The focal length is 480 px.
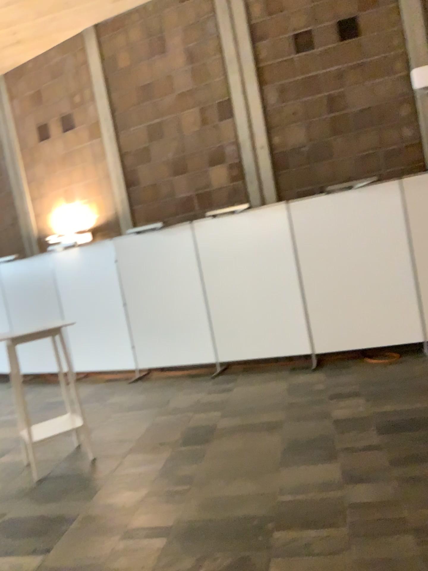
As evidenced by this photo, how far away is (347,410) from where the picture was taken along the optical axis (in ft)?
13.3

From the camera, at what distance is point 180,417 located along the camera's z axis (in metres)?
4.64

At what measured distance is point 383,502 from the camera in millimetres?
2680

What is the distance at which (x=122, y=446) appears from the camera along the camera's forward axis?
163 inches

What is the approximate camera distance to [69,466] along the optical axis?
397 cm

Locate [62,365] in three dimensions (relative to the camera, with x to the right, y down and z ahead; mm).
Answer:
(-1260, 724, 4012)

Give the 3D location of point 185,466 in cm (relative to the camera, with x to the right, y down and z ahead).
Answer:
(-21, 139, 357)

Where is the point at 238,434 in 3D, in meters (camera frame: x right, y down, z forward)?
(0.21, 1.29, 3.97)

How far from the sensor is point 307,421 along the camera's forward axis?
398 cm

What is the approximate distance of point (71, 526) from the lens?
3018 mm

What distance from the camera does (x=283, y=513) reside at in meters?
2.75

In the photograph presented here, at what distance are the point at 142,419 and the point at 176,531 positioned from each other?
2024mm

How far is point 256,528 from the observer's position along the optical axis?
2.66 m

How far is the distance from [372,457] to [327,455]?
30 cm
